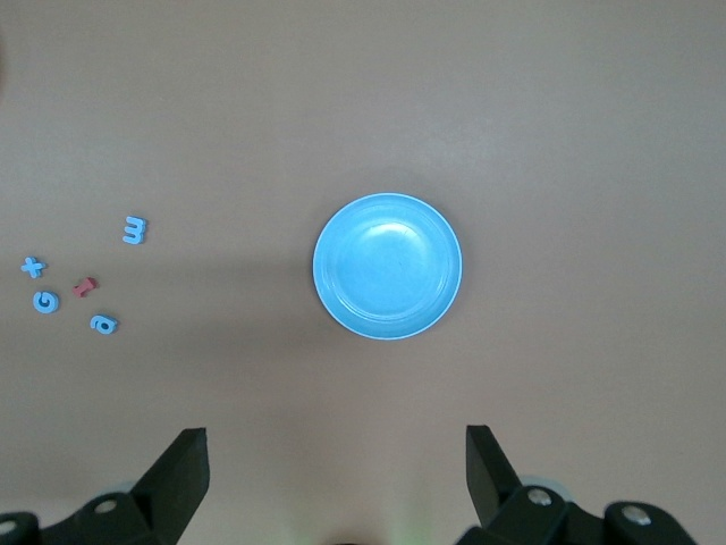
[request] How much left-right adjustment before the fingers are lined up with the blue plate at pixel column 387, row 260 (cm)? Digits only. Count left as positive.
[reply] -4.5
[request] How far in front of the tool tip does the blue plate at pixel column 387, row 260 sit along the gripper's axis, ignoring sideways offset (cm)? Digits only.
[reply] 44.5
